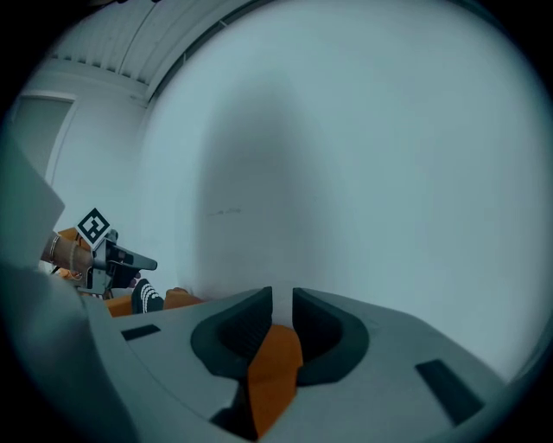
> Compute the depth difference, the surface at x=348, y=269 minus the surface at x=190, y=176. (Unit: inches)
Around -5.6in.
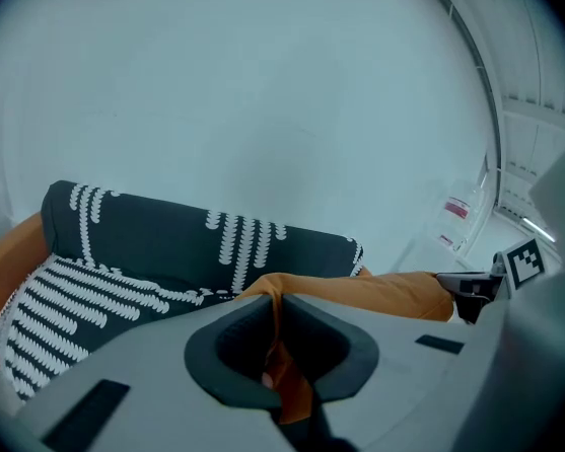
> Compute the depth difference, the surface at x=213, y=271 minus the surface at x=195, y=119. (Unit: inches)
Around 6.6in.
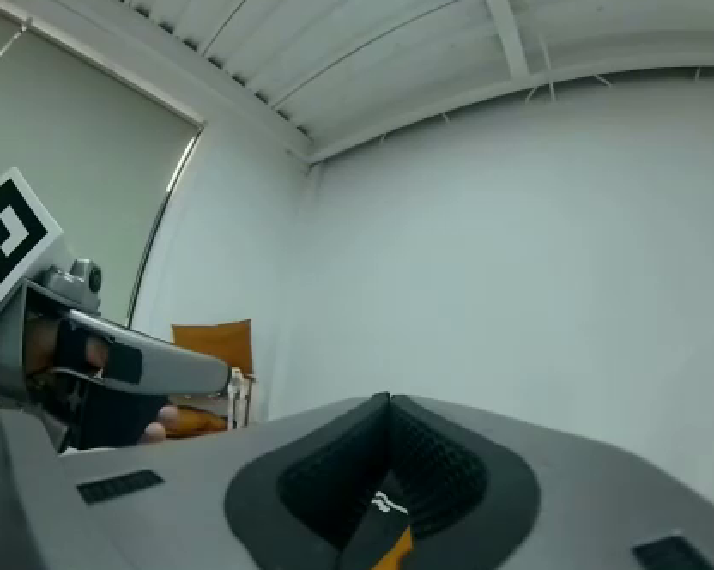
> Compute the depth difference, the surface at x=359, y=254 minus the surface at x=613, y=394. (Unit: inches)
Around 42.3in.
